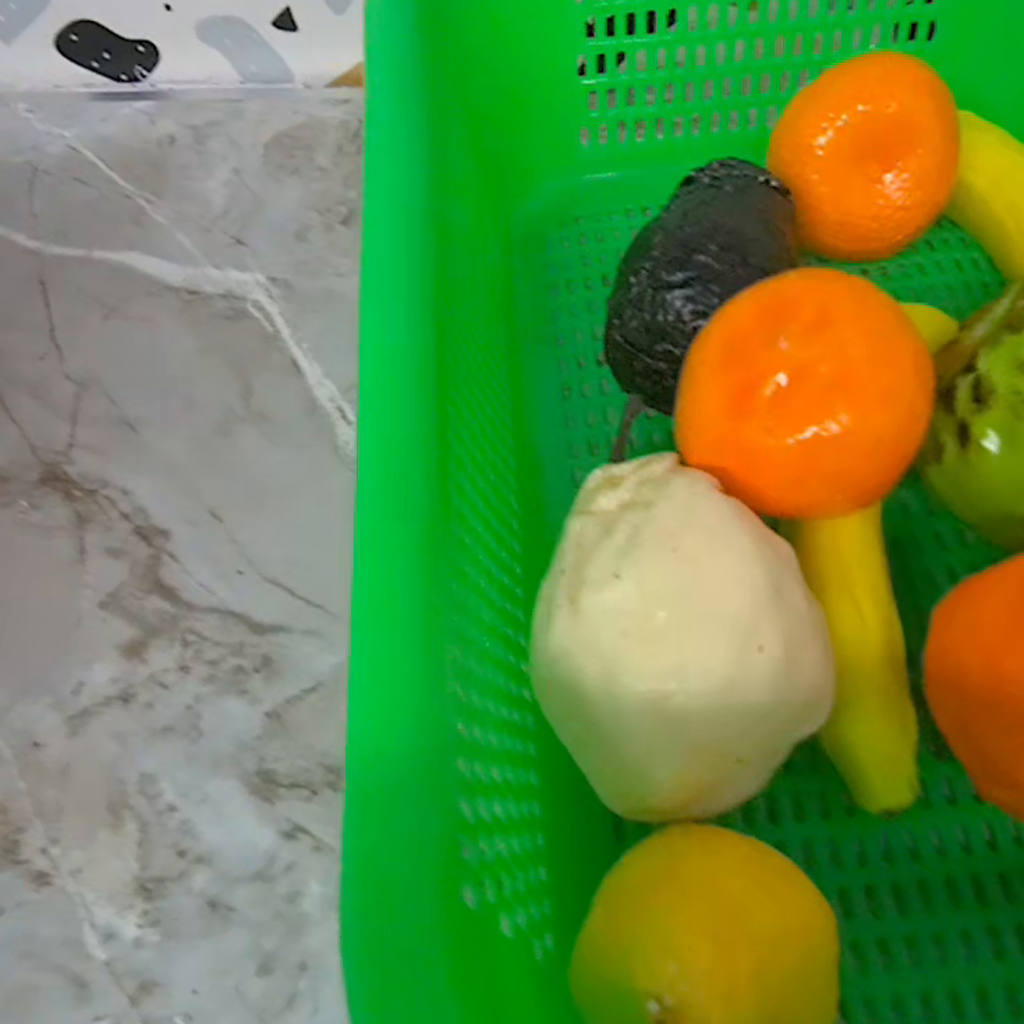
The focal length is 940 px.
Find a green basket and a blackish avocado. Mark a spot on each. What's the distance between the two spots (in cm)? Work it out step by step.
Green basket: at (438, 442), depth ~ 20.0 cm
Blackish avocado: at (691, 276), depth ~ 26.5 cm
Gap in the image plane ~ 8.2 cm
Depth gap = 26.5 - 20.0 = 6.5 cm
Distance = sqrt(gap in the image plane**2 + depth gap**2) = sqrt(8.2**2 + 6.5**2) = 10.5 cm
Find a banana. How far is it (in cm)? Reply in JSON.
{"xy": [863, 648], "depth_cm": 22.8}
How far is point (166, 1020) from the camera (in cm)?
22.9
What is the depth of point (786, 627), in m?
0.200
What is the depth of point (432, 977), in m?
0.143
